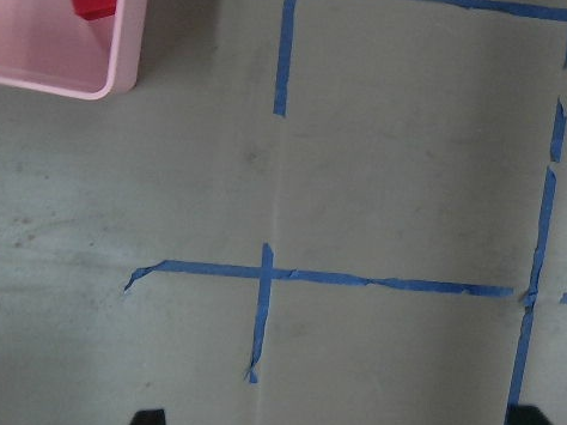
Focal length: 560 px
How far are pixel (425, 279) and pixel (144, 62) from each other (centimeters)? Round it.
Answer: ~30 cm.
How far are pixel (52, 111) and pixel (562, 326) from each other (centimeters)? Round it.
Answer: ~48 cm.
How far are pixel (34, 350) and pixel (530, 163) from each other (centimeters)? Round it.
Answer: ~46 cm.
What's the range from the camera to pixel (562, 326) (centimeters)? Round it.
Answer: ~50 cm.
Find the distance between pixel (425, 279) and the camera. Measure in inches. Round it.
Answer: ~19 in.
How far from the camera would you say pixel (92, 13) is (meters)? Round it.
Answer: ~0.42 m.
